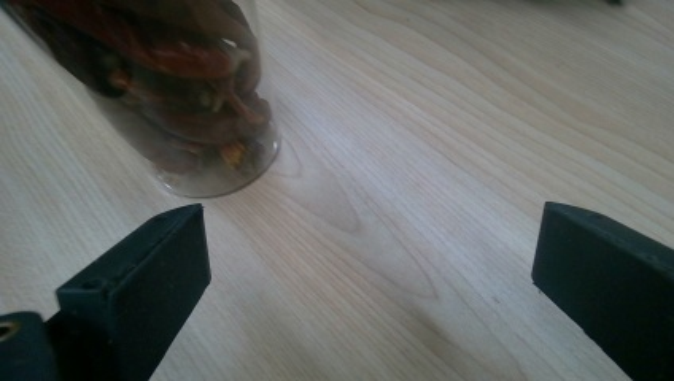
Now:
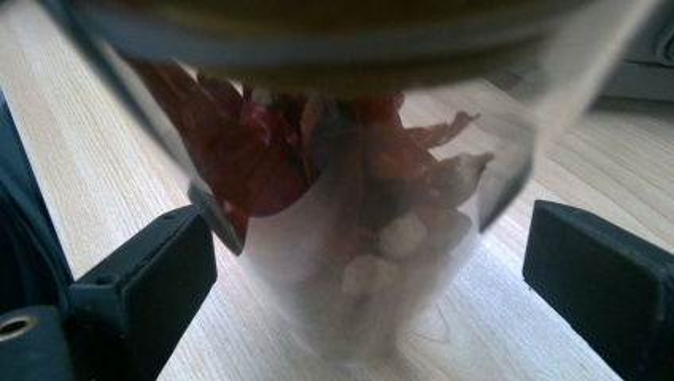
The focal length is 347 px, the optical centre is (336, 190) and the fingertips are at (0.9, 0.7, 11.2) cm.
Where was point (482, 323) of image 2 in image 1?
[333, 159]
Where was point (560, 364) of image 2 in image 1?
[398, 185]
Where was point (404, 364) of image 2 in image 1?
[256, 196]
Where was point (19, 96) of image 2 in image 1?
out of view
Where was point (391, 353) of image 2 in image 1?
[244, 188]
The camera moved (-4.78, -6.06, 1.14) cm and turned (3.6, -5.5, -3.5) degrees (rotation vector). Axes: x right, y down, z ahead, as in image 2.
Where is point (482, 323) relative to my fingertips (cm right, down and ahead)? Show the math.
Same point in image 1: (333, 159)
Lens distortion: small
Without the rotation = (333, 159) rotated by (-3.6, 5.5, 3.5) degrees = (368, 182)
Shift in y = 182 - 323 = -141 px
Pixels from centre = 182 - 190 = -8 px
Depth = (focal length × move down - pixels from centre × move ahead) / shift = (347 × (-6.06) - (-8) × 1.14) / (-141) = (-2102.82 - (-9.12)) / (-141) = -2093.7 / (-141) = 14.8 cm
Right of the camera = (x - centre x) × depth / focal length = (482 - 336) × 14.8 / 347 = 6.2 cm
Down from the camera = (y - centre y) × depth / focal length = (323 - 190) × 14.8 / 347 = 5.7 cm
From the fingertips = (right, down, depth) - fingertips = (6.2, 5.7, 14.8) - (0.9, 0.7, 11.2) = (5.3, 5.0, 3.6) cm
Would closing now pinch that exact spot? no
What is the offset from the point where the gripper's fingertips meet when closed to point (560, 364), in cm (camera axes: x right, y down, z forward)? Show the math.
Same point in image 1: (398, 185)
Lens distortion: small
Without the rotation = (398, 185) rotated by (-3.6, 5.5, 3.5) degrees = (433, 212)
Shift in y = 212 - 364 = -152 px
Pixels from centre = 212 - 190 = 22 px
Depth = (focal length × move down - pixels from centre × move ahead) / shift = (347 × (-6.06) - 22 × 1.14) / (-152) = (-2102.82 - 25.08) / (-152) = -2127.9 / (-152) = 14.0 cm
Right of the camera = (x - centre x) × depth / focal length = (560 - 336) × 14.0 / 347 = 9.0 cm
Down from the camera = (y - centre y) × depth / focal length = (364 - 190) × 14.0 / 347 = 7.0 cm
From the fingertips = (right, down, depth) - fingertips = (9.0, 7.0, 14.0) - (0.9, 0.7, 11.2) = (8.1, 6.3, 2.8) cm
Would closing now pinch that exact spot? no
